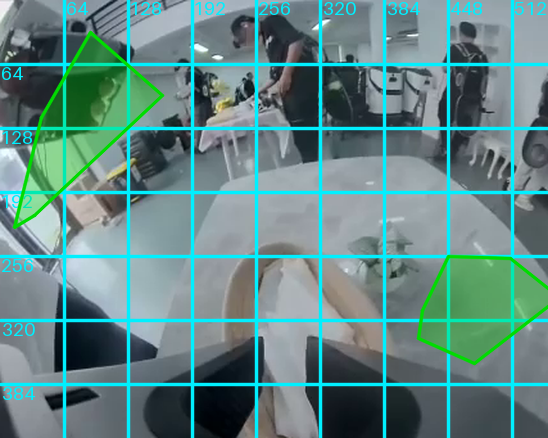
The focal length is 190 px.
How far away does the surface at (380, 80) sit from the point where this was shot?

2.55 m.

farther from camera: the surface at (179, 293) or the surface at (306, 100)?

The surface at (306, 100).

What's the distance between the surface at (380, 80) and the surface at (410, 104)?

0.73 m.

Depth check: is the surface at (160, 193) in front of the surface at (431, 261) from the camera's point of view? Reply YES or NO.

NO.

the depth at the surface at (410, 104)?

2.74 m.

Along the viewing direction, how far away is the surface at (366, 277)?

0.21 m.

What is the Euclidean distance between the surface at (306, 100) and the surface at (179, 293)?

1.54 m.

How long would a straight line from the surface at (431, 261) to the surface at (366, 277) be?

0.15 m.

